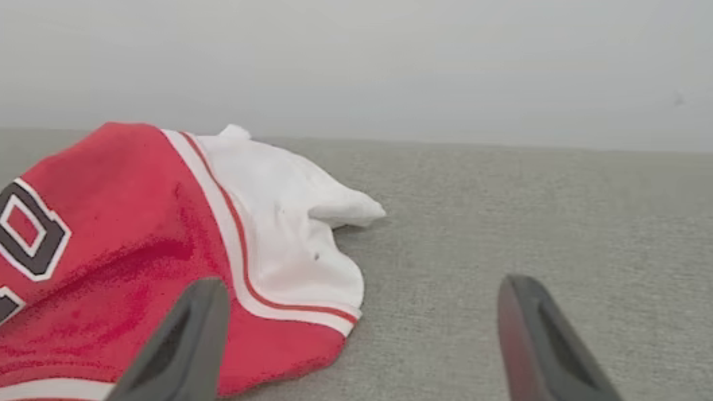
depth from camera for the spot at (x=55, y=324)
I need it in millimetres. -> roughly 262 millimetres
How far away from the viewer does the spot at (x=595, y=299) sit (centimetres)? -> roughly 32.5 centimetres
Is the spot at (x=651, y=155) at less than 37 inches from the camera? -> yes
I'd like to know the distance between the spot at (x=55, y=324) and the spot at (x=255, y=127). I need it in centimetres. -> roughly 41.1 centimetres
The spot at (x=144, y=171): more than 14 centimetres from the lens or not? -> yes
